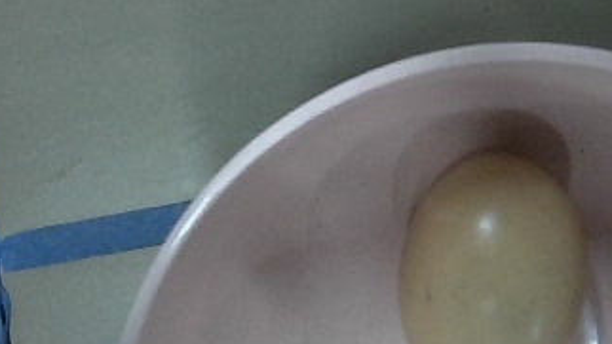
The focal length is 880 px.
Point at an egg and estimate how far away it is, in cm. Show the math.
Location: (495, 272)
Edge pixels: (402, 263), (584, 296)
Span in the image = √((584 - 402)² + (296 - 263)²) = 185 px
Real span ≈ 4.1 cm
Distance from the camera = focal length · real span / span in the image = 880 · 4.1 / 185 = 19.5 cm
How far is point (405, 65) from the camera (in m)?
0.16
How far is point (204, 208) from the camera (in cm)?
15.8
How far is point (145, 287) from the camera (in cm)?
15.9
